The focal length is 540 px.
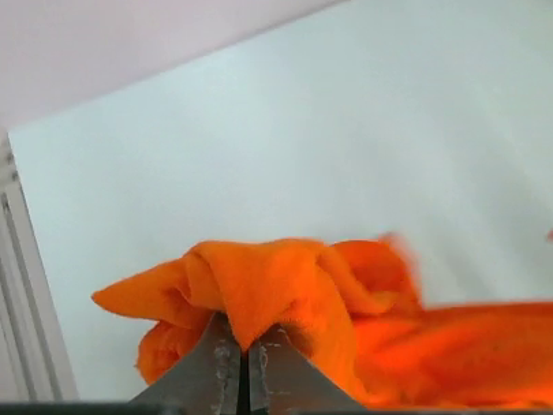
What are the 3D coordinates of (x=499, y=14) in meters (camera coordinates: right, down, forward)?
(0.290, -0.251, 0.728)

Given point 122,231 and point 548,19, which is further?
point 548,19

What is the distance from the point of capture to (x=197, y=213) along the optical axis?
0.626 metres

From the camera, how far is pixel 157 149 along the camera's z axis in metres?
0.663

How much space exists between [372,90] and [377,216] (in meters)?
0.170

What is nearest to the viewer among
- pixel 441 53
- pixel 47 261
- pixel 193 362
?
pixel 193 362

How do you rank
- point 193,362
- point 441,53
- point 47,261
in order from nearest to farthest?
1. point 193,362
2. point 47,261
3. point 441,53

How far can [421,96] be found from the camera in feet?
2.234

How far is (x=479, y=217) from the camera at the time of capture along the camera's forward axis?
613mm

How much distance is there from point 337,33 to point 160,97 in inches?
9.75

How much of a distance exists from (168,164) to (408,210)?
29.1 centimetres

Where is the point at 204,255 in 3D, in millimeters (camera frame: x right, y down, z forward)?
(-17, 11, 124)

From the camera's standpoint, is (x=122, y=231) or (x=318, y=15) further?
(x=318, y=15)

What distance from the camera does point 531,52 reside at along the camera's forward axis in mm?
702

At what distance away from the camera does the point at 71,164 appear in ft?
2.160

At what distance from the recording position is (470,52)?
0.705 meters

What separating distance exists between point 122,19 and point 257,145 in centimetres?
20.8

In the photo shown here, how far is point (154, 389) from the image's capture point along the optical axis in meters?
0.084

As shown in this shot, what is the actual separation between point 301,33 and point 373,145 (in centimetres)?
19.0

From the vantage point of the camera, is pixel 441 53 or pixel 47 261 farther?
pixel 441 53

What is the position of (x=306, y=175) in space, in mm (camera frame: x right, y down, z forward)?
(35, -37, 641)

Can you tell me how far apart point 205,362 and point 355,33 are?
2.255 feet

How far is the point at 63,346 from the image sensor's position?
0.572 meters
